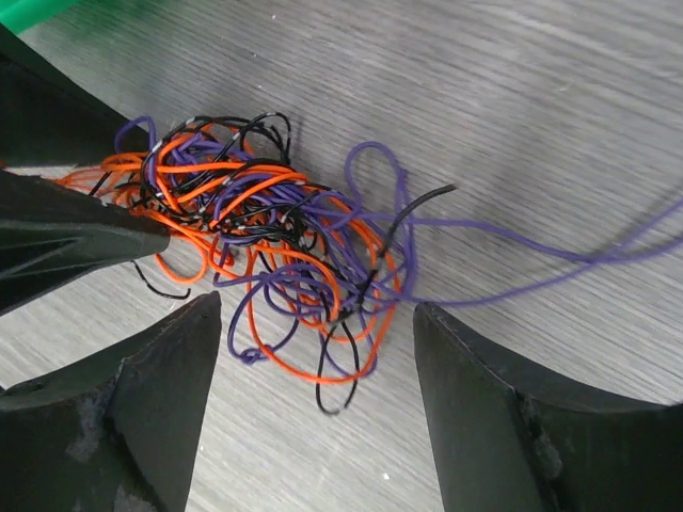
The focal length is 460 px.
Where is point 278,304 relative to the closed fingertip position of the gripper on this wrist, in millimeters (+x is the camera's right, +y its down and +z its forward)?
(-18, 3, 47)

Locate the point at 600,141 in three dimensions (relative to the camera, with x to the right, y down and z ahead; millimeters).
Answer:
(82, -36, 149)

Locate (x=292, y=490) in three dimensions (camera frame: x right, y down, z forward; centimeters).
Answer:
(-2.3, 10.9, 21.3)

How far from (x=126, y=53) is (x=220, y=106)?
0.053 m

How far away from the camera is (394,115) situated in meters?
0.167

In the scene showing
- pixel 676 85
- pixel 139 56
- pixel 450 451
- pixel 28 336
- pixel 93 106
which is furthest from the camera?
pixel 28 336

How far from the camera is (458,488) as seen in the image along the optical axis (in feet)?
0.334

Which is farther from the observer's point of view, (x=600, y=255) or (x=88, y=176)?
(x=88, y=176)

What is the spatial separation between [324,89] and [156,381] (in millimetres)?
124

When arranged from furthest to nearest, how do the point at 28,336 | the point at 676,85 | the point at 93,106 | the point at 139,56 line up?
the point at 28,336, the point at 139,56, the point at 93,106, the point at 676,85

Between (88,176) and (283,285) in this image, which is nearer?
(283,285)

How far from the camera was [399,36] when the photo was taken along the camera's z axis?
16.2 centimetres

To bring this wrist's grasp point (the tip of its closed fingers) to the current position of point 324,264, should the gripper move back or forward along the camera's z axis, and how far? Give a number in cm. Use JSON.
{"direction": "forward", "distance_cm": 1.9}

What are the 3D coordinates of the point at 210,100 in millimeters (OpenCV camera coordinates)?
(-55, -65, 190)

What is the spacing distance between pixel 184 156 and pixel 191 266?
6.0 centimetres

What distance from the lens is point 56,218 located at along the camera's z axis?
0.123 meters

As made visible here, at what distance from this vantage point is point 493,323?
0.170 m

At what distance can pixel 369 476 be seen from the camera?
198 millimetres

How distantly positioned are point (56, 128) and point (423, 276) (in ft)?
0.464

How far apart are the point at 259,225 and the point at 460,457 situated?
10.0 centimetres

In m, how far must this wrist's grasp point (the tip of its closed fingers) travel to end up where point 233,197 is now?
0.050

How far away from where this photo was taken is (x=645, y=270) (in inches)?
5.96

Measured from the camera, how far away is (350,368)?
19.2 cm

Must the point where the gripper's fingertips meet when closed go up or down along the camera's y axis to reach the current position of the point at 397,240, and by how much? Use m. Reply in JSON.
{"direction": "up", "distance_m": 0.023}

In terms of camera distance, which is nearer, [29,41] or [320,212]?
[320,212]

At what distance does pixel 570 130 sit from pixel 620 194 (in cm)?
2.6

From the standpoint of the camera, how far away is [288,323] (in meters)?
0.197
